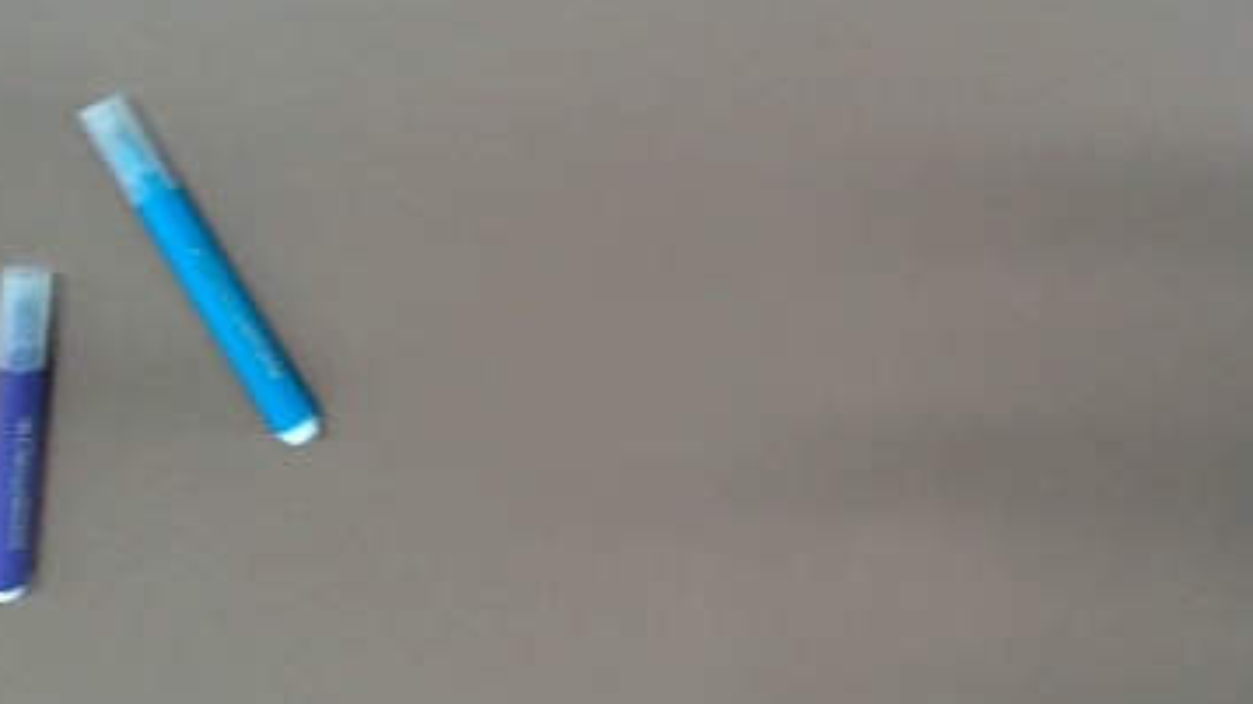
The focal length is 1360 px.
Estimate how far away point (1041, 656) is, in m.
0.518
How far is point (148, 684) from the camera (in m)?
0.525
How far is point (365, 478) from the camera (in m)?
0.495
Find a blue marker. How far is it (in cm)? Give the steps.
Pixel: (173, 218)
Opposite edges: (100, 103), (307, 440)
Size in pixels = √((307 - 100)² + (440 - 103)²) = 395 px
Real size ≈ 13.2 cm
Distance from the camera = focal length · real size / size in pixels = 1360 · 13.2 / 395 = 45.4 cm
